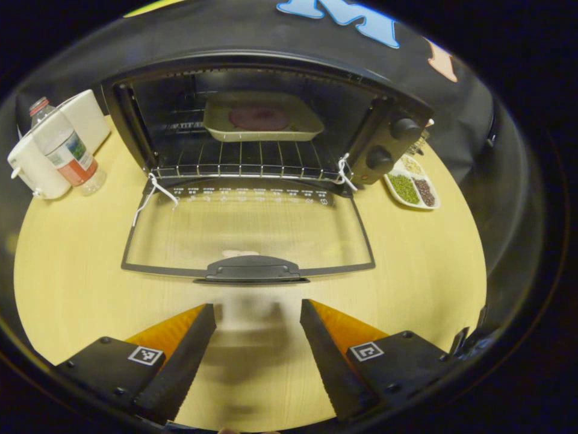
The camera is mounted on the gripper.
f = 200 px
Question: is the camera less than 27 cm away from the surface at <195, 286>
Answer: yes

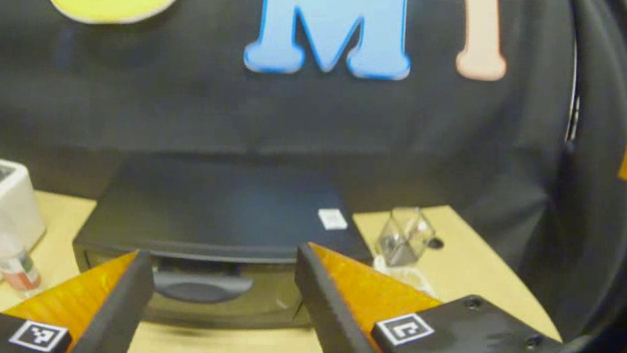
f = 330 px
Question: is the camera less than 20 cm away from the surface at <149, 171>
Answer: no

